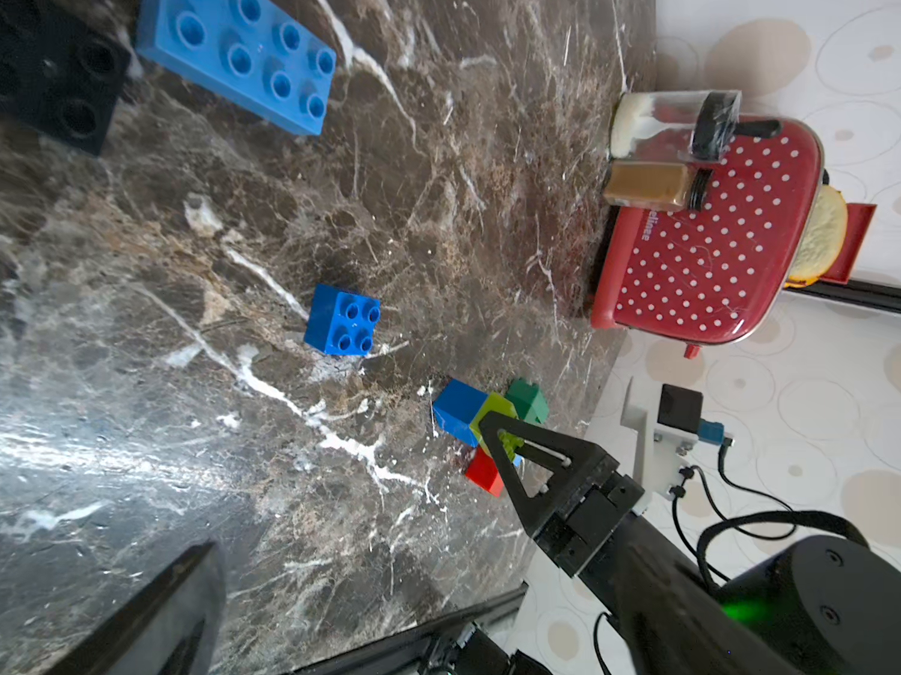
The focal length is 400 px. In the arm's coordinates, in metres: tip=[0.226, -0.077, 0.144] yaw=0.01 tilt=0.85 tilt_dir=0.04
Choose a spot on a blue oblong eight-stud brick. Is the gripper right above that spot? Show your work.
Blue oblong eight-stud brick: pixel (238, 46)
Spot straight below the gripper: (180, 366)
Gap right in the picture ≈ 0.035 m
Gap up in the picture ≈ 0.111 m
Picture right, in the arm's axes = (cos(yaw), sin(yaw)) = (cos(0.01), sin(0.01)) = (1.000, 0.010)
Picture up, in the arm's axes = (-sin(yaw), cos(yaw)) = (-0.010, 1.000)
Move = gap right × picture right + gap up × picture up = 0.035 × (1.000, 0.010) + 0.111 × (-0.010, 1.000) = (0.034, 0.111) m
Target = tip + move = (0.226, -0.077) + (0.034, 0.111) = (0.260, 0.034) m
Length of the move = √(0.034² + 0.111²) = 0.116 m
Lined up (within 0.02 m)? 0.116 ≥ 0.02, so no
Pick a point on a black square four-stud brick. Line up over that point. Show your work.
Black square four-stud brick: pixel (38, 64)
Spot straight below the gripper: (180, 366)
Gap right in the picture ≈ -0.019 m
Gap up in the picture ≈ 0.101 m
Picture right, in the arm's axes = (cos(yaw), sin(yaw)) = (cos(0.01), sin(0.01)) = (1.000, 0.010)
Picture up, in the arm's axes = (-sin(yaw), cos(yaw)) = (-0.010, 1.000)
Move = gap right × picture right + gap up × picture up = -0.019 × (1.000, 0.010) + 0.101 × (-0.010, 1.000) = (-0.020, 0.101) m
Target = tip + move = (0.226, -0.077) + (-0.020, 0.101) = (0.206, 0.024) m
Length of the move = √((-0.020)² + 0.101²) = 0.103 m
Lined up already (within 0.02 m)? 0.103 ≥ 0.02, so no
